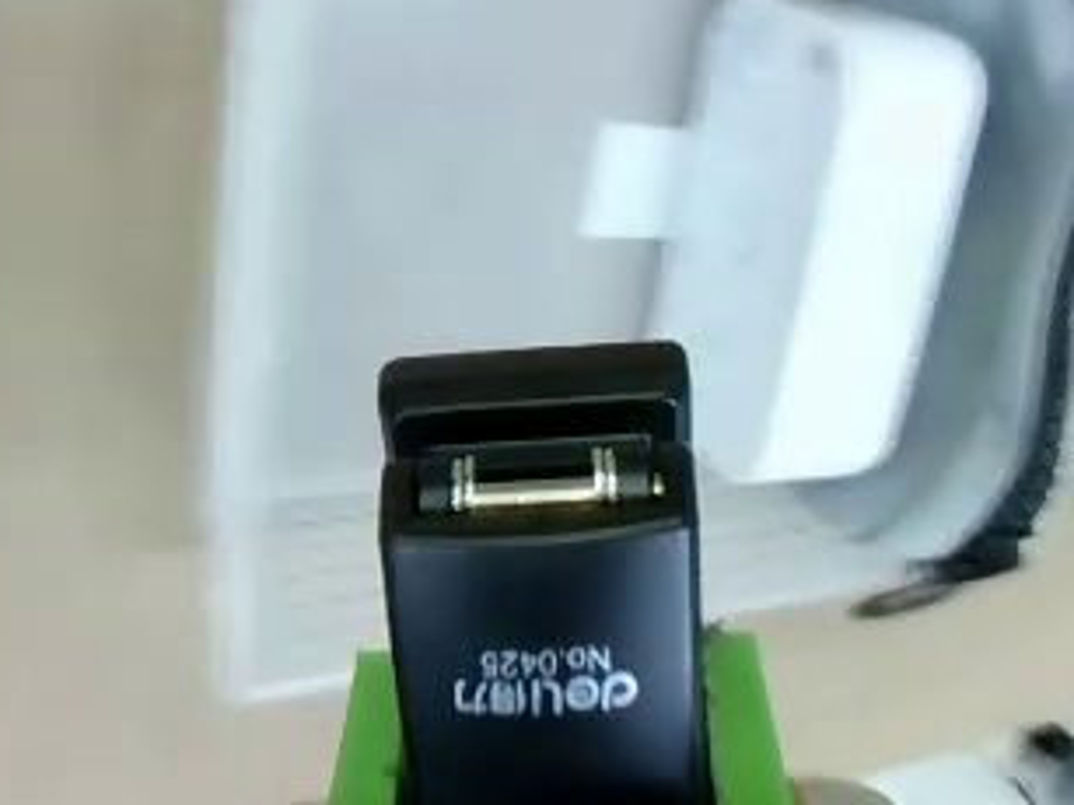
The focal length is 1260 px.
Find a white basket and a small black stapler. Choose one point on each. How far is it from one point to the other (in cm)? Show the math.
White basket: pixel (257, 225), depth ~ 33.3 cm
Small black stapler: pixel (537, 544), depth ~ 11.2 cm
Gap in the image plane ~ 8.8 cm
Depth gap = 33.3 - 11.2 = 22.1 cm
Straight-line distance = sqrt(gap in the image plane**2 + depth gap**2) = sqrt(8.8**2 + 22.1**2) = 23.8 cm
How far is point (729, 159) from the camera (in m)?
0.355
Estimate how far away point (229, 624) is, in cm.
30.7
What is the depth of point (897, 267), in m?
0.333
